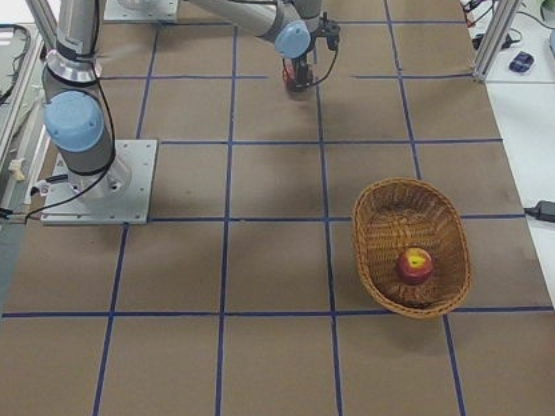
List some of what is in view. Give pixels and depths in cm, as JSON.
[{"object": "black power adapter", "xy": [547, 211], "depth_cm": 125.9}, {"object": "dark blue mouse", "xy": [523, 62], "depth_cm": 152.7}]
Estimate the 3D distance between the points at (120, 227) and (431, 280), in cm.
72.6
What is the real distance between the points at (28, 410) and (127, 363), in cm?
20.2
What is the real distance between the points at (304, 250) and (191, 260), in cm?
26.2
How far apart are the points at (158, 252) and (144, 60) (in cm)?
65.3
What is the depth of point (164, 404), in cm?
97.1
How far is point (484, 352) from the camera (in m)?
1.012
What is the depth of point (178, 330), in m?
1.046
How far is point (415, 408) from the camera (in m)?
0.959
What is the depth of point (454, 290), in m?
1.025
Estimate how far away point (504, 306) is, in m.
1.063
